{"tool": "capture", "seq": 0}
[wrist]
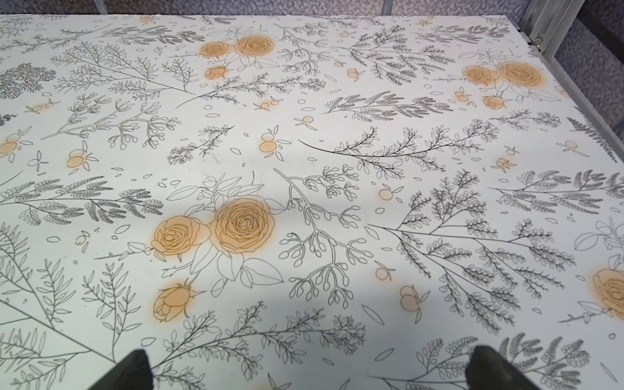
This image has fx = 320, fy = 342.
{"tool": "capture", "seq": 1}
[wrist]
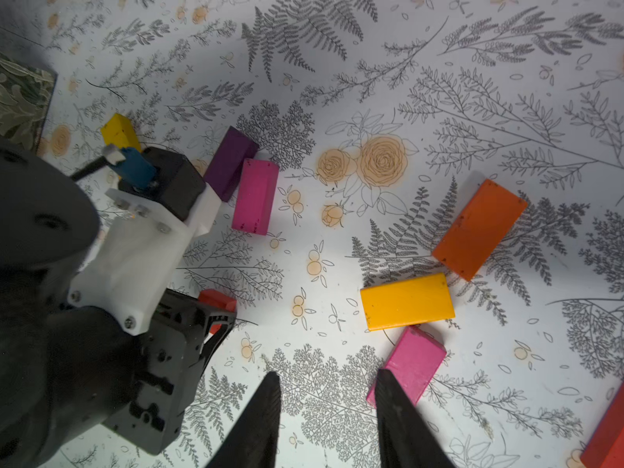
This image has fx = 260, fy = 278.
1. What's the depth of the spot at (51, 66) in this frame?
About 0.376 m
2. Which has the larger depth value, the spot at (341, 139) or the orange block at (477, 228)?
The spot at (341, 139)
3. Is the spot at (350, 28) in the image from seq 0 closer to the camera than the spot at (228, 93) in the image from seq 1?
Nope
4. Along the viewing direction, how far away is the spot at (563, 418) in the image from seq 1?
About 0.158 m
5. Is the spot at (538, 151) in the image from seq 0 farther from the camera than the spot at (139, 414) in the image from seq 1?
Yep
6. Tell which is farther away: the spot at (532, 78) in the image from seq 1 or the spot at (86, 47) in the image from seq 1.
The spot at (86, 47) in the image from seq 1
